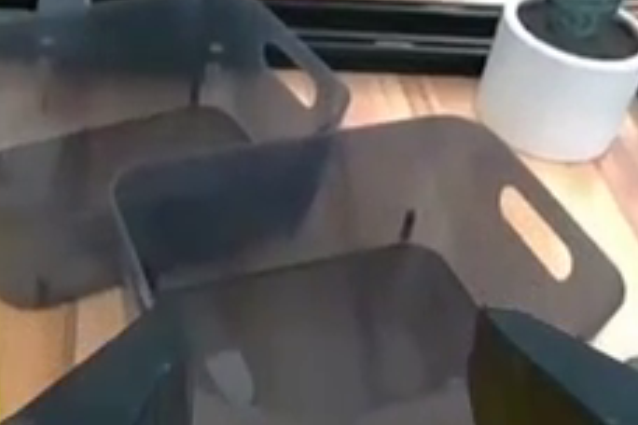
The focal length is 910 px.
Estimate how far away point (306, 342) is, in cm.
44.1
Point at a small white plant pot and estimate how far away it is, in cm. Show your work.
Position in the image: (552, 99)
Opposite edges: (491, 55), (629, 101)
Size in pixels = √((629 - 491)² + (101 - 55)²) = 145 px
True size ≈ 8.7 cm
Distance = focal length · true size / size in pixels = 910 · 8.7 / 145 = 54.6 cm
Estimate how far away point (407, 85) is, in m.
0.62
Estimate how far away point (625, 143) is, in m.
0.60
